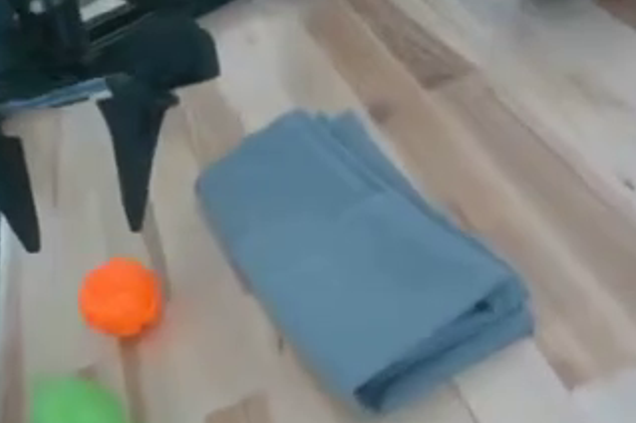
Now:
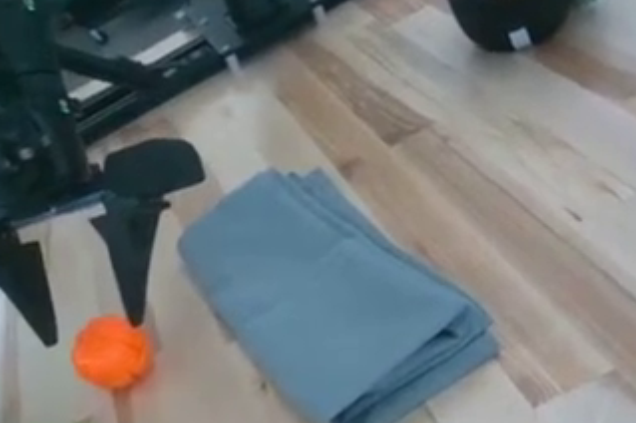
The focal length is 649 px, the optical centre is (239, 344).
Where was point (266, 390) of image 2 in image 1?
[283, 350]
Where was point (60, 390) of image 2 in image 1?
[65, 334]
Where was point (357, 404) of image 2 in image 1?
[381, 375]
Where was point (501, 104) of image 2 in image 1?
[554, 52]
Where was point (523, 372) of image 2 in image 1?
[559, 351]
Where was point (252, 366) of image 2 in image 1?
[268, 323]
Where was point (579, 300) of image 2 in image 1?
[626, 278]
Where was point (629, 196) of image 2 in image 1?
out of view
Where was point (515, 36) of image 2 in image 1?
out of view
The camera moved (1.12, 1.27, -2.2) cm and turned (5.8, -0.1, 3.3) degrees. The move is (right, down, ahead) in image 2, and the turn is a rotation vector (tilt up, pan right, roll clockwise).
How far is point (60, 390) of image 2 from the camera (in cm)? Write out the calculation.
Same point in image 1: (65, 334)
Lens distortion: small
Without the rotation = (65, 334) rotated by (-5.8, 0.1, -3.3) degrees = (67, 410)
Shift in y = 410 − 390 = 20 px
Pixels from centre = 410 − 344 = 66 px
Depth = (focal length × move down − pixels from centre × move ahead) / shift = (649 × 1.27 − 66 × (-2.2)) / 20 = (824.23 − (-145.2)) / 20 = 969.43 / 20 = 48.5 cm
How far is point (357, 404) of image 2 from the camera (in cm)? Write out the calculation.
Same point in image 1: (381, 375)
Lens distortion: small
Without the rotation = (381, 375) rotated by (-5.8, 0.1, -3.3) degrees = (387, 433)
Shift in x = 387 − 357 = 30 px
Pixels from centre = 387 − 239 = 148 px
Depth = (focal length × move right − pixels from centre × move ahead) / shift = (649 × 1.12 − 148 × (-2.2)) / 30 = (726.88 − (-325.6)) / 30 = 1052.48 / 30 = 35.1 cm
